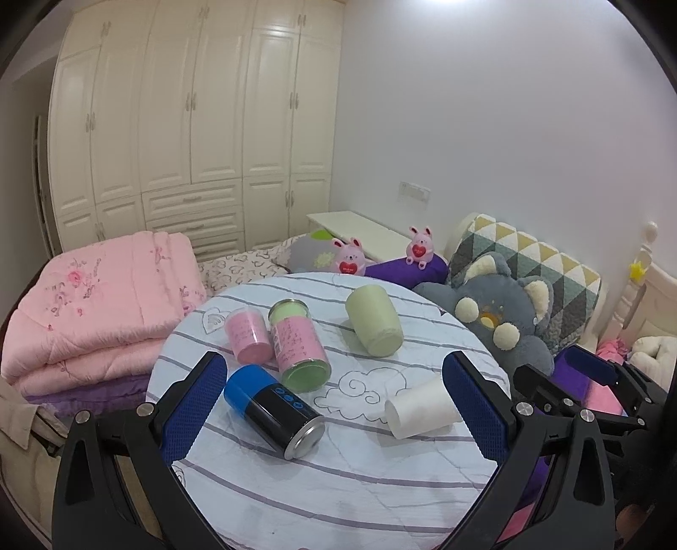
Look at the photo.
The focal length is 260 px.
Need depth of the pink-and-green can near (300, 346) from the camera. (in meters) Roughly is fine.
0.32 m
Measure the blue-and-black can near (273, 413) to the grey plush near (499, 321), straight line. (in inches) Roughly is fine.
32 in
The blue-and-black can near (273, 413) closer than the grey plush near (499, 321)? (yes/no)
Yes
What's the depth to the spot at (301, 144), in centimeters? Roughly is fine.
190 cm
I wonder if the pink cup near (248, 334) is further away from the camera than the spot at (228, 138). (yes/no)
No
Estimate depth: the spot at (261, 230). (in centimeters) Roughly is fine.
209 cm
